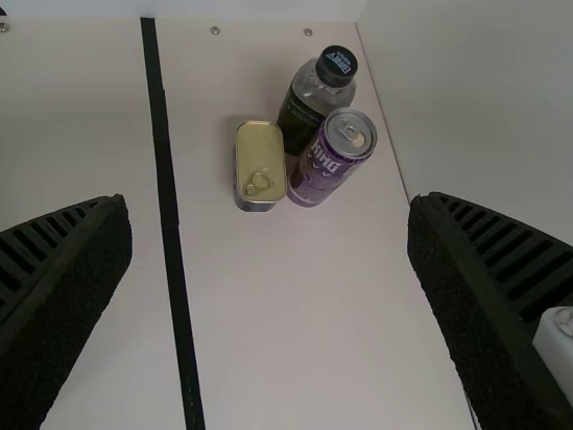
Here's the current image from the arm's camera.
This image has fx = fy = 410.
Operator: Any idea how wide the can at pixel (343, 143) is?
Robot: 5.0 cm
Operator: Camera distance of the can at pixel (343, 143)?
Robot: 38.7 cm
